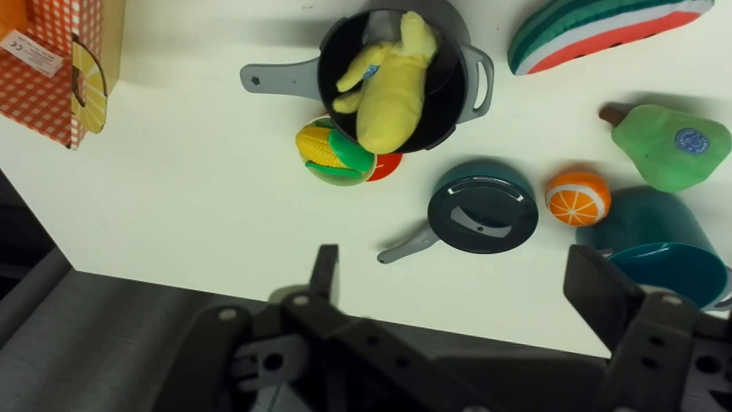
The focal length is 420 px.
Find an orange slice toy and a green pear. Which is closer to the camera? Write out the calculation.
Orange slice toy: pixel (577, 198), depth ≈ 39.3 cm
Green pear: pixel (669, 146), depth ≈ 33.2 cm
Depths: 33.2 < 39.3
Closer: green pear
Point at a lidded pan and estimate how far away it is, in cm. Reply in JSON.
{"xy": [480, 217], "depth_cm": 44.0}
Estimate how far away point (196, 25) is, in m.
0.40
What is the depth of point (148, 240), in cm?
65.1
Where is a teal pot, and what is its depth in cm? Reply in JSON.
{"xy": [669, 269], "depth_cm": 41.4}
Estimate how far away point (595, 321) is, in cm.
13.9
